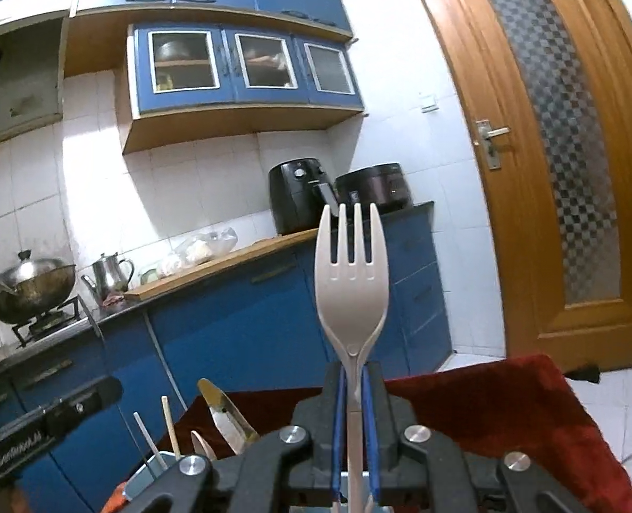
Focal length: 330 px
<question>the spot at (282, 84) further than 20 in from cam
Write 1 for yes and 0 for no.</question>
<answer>1</answer>
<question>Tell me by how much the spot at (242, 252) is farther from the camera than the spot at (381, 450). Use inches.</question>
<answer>About 30.4 in</answer>
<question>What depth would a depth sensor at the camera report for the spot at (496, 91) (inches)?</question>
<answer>About 35.9 in</answer>
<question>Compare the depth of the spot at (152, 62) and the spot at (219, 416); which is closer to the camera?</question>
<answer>The spot at (219, 416)</answer>
